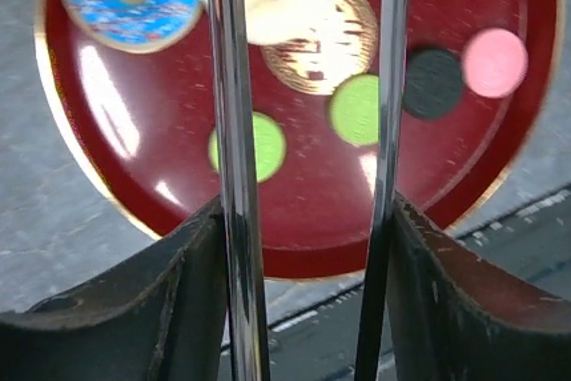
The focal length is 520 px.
Q1. I need to line up with the pink sweet at <494, 55>. How far sideways?
A1. Right by 120 mm

Q2. Tool tip moves 300 mm along its heading. Still short of the pink sweet at <494, 55> afterwards? Yes or no?
A2. No

